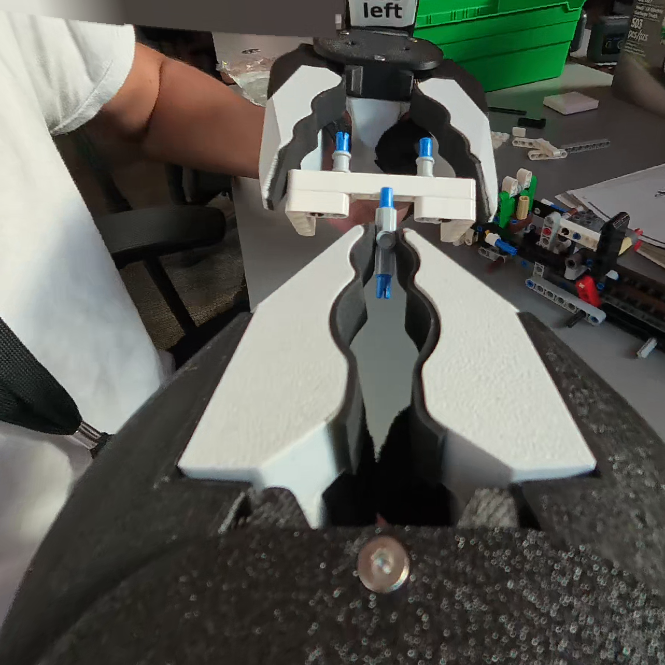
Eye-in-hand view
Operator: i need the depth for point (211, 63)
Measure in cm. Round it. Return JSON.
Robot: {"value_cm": 212}
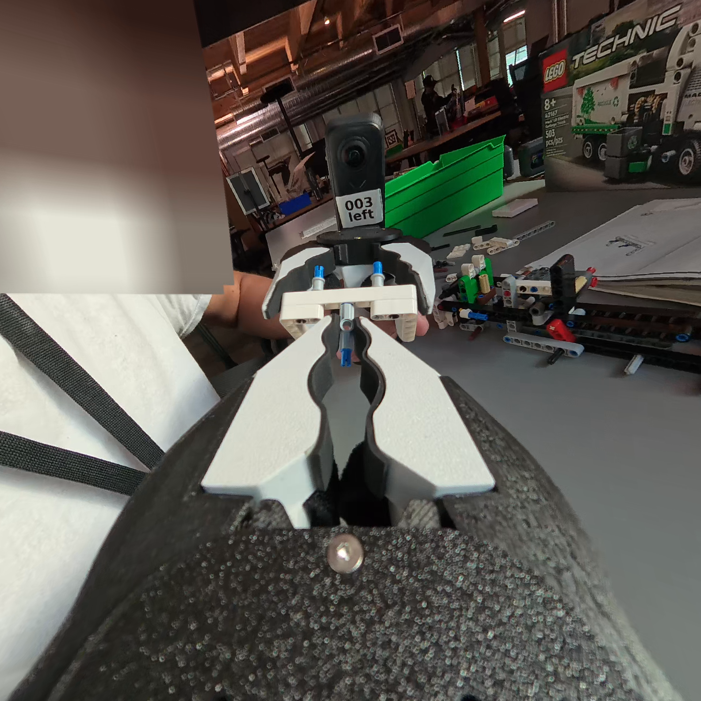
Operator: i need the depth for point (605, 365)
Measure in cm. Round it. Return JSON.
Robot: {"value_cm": 20}
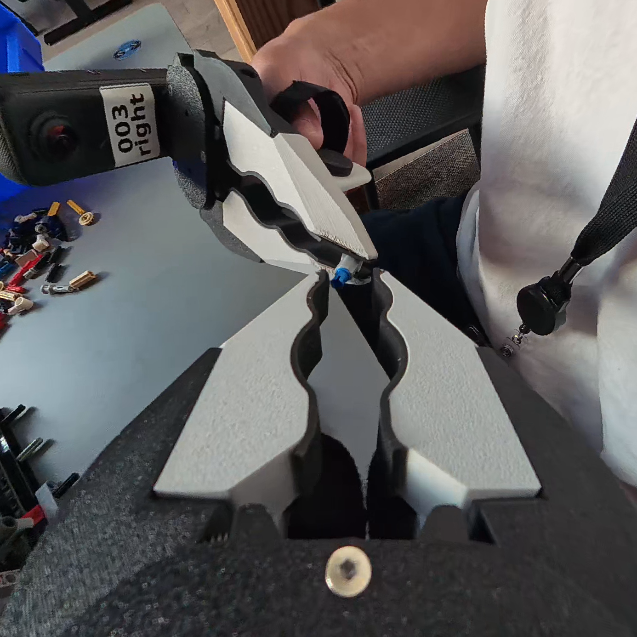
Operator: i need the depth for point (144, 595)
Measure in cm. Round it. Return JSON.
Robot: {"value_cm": 5}
